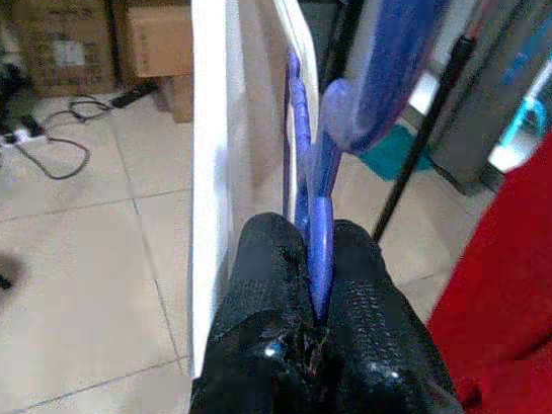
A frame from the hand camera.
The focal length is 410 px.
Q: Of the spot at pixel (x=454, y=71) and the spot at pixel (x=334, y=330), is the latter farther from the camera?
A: no
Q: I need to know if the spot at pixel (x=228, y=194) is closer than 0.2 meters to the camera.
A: yes
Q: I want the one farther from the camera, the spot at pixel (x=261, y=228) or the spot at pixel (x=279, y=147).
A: The spot at pixel (x=279, y=147) is further.
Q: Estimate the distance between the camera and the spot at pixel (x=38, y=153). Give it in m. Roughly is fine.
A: It's about 1.25 meters away.
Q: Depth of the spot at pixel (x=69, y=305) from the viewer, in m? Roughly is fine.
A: About 0.91 meters.
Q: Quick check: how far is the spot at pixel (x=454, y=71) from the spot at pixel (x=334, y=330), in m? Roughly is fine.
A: I get 0.58 meters.
